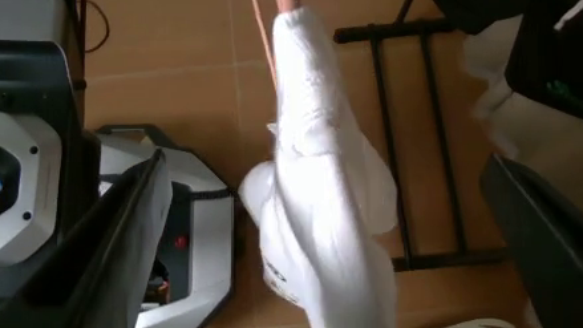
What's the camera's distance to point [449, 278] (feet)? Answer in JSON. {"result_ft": 4}
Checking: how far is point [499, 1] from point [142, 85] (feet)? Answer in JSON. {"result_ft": 4}
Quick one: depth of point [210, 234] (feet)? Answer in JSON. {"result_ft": 3}
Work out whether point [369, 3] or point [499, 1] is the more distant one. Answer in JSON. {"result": "point [369, 3]"}
